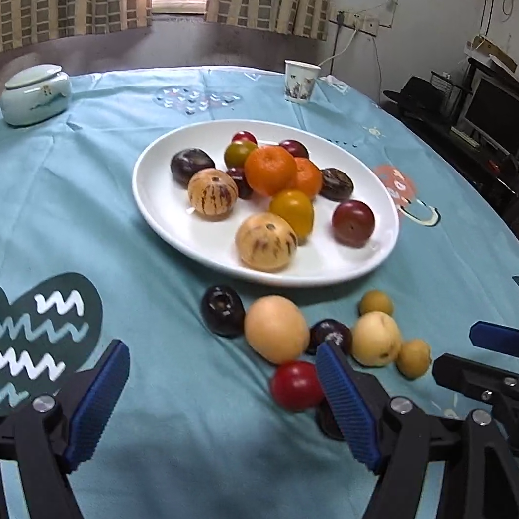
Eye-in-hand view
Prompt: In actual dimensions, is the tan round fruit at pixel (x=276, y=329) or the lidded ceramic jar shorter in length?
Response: the tan round fruit

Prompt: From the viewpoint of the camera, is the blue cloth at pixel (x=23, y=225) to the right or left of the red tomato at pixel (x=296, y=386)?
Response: left

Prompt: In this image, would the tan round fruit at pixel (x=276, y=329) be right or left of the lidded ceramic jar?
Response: right

